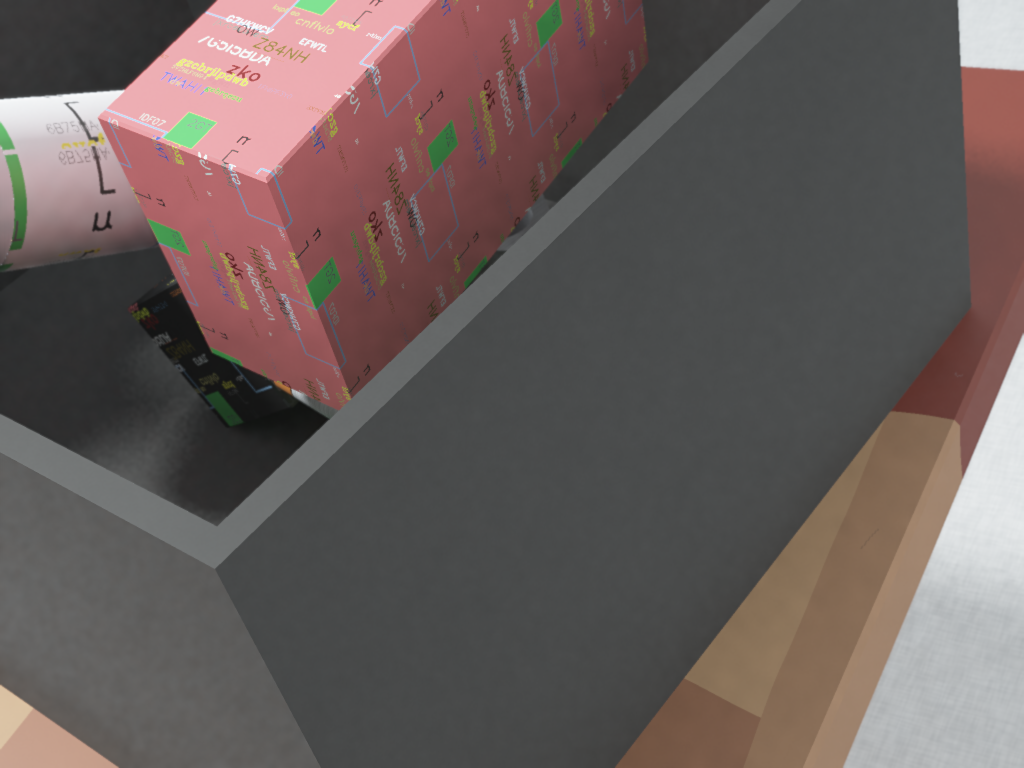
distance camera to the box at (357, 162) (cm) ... 39.9
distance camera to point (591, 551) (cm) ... 40.0
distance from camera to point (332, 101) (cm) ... 38.4
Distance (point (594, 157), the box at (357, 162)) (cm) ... 23.4
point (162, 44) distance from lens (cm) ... 73.1
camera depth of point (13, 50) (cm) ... 67.2
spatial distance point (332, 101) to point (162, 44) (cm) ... 37.9
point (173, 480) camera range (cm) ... 57.7
